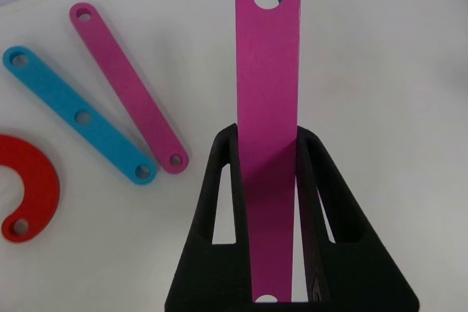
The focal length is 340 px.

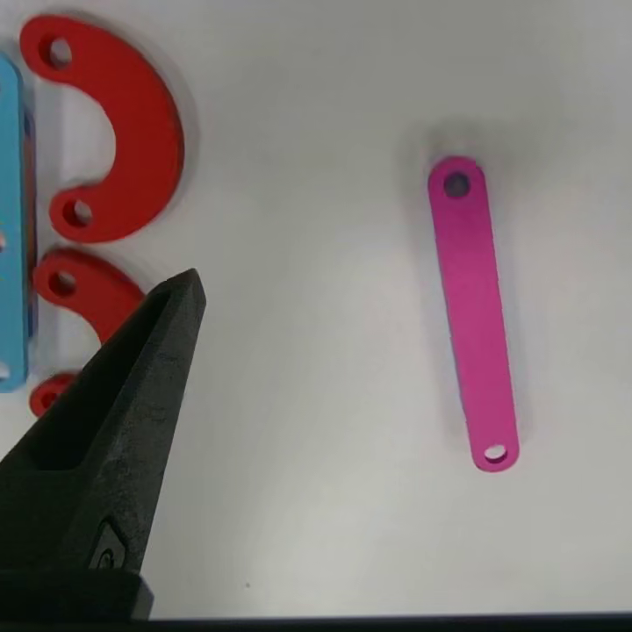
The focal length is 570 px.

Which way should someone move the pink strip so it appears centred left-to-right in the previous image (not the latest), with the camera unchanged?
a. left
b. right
b
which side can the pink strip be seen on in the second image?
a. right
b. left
a
